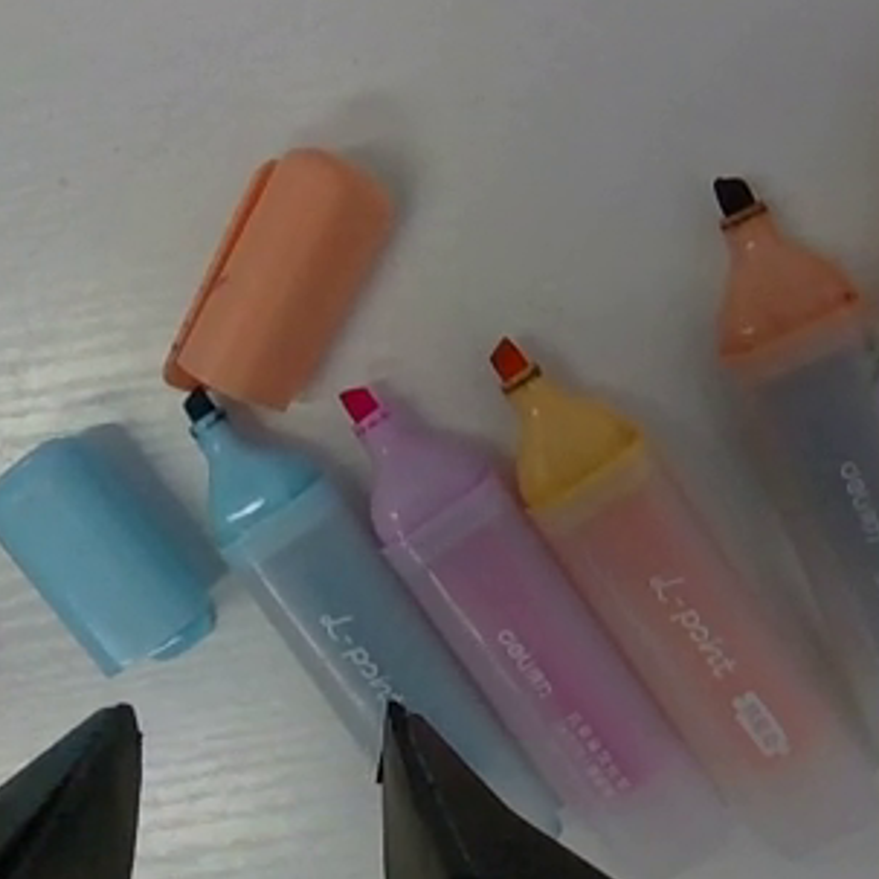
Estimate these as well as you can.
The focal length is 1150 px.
Query: From the camera's angle, does the pink pen @ (x=462, y=543) head right if it's pushed at the orange cap @ (x=314, y=216)? Format: JSON
Result: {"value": "no"}
Query: If a tape measure were stretched from the orange cap @ (x=314, y=216) to the blue cap @ (x=94, y=543), which way would it unroll in the image, right or left? Format: JSON
Result: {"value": "left"}
Query: Suppose a toy car drives from the blue cap @ (x=94, y=543) straight to the photo's left side. Does it have to cross the middle of the photo? Format: JSON
Result: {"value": "no"}
